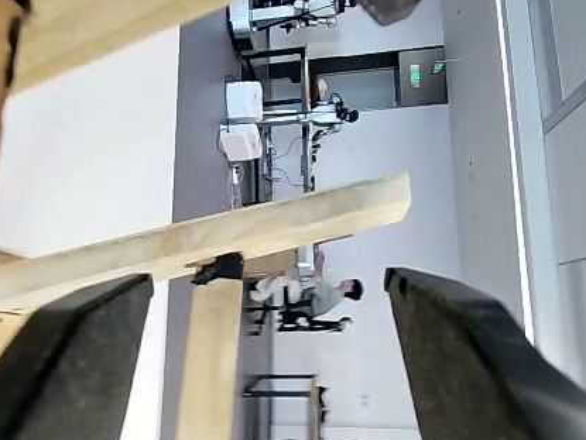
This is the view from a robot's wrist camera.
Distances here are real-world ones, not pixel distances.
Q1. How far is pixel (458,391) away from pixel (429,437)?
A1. 16 mm

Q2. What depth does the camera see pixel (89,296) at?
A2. 76 mm

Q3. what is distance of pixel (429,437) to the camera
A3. 78 mm

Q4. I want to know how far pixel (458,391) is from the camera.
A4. 69 mm

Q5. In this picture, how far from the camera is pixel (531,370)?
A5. 61 mm

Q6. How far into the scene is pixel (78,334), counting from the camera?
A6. 65 mm

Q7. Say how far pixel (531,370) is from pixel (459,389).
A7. 12 mm

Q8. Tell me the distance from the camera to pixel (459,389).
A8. 68 mm

